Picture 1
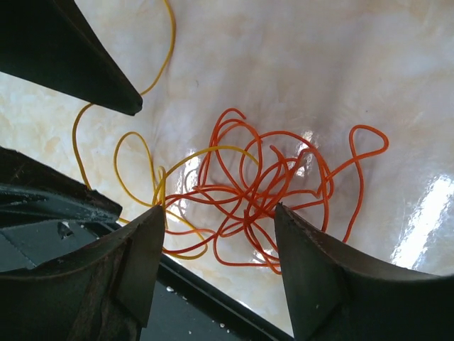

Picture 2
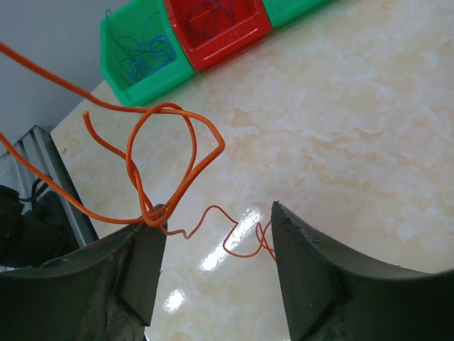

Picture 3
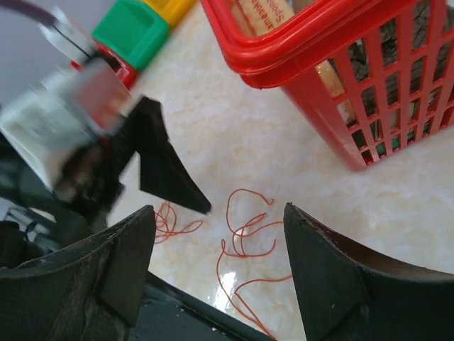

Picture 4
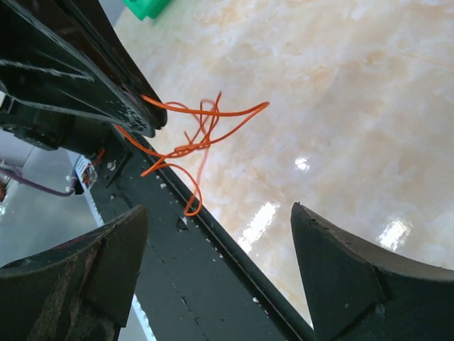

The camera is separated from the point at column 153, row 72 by 46 cm.
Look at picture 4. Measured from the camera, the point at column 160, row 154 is 38 cm away.
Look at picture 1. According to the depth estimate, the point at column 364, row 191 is 15 cm from the camera.
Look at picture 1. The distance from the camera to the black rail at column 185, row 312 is 20 cm.
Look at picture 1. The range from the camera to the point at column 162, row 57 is 20 cm.
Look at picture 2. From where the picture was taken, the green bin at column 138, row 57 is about 50 cm away.
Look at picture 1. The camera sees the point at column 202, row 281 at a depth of 20 cm.
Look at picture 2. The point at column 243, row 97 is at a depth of 37 cm.
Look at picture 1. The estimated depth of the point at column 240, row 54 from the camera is 18 cm.
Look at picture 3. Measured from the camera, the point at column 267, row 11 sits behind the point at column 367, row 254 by 11 cm.
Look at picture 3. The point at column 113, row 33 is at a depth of 69 cm.
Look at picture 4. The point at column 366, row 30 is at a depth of 25 cm.
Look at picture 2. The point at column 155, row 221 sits 12 cm from the camera.
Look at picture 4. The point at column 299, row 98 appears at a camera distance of 27 cm.
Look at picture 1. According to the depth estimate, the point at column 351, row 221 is 15 cm from the camera.
